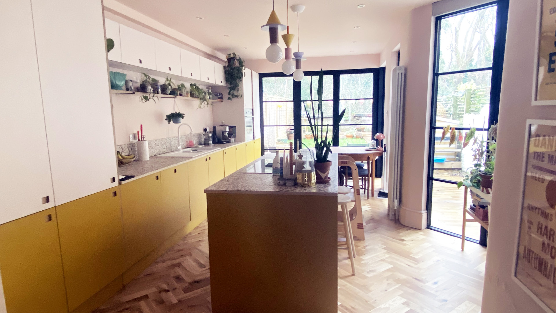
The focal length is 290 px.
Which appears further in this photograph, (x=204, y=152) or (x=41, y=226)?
(x=204, y=152)

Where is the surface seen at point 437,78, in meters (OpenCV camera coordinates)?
(1.80, -0.87, 3.26)

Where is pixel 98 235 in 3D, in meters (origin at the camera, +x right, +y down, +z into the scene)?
(-1.33, 0.58, 2.14)

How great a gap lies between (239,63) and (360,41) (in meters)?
2.18

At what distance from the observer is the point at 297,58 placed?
11.6 feet

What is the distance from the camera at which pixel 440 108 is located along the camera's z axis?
325 cm

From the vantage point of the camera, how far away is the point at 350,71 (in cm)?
609

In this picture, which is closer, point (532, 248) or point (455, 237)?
point (532, 248)

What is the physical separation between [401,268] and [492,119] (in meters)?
1.68

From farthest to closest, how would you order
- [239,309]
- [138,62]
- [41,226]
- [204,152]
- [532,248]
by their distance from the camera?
[204,152]
[138,62]
[239,309]
[41,226]
[532,248]

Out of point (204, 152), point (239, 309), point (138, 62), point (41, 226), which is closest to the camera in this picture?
point (41, 226)

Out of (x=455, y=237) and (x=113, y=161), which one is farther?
(x=455, y=237)

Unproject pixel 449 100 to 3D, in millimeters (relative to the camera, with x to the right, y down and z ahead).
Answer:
(1877, -611, 3164)

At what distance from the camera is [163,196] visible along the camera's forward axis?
293 centimetres

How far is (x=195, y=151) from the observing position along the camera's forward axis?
446 cm

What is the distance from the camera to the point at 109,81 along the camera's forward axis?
226cm

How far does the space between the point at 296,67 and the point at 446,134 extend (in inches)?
76.0

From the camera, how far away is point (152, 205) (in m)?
2.76

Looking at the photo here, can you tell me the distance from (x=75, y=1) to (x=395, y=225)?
3.81 meters

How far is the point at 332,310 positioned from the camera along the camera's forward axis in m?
1.93

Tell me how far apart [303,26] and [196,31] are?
4.97 ft

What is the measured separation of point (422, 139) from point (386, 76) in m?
2.51

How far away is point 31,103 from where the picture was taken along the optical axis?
166cm
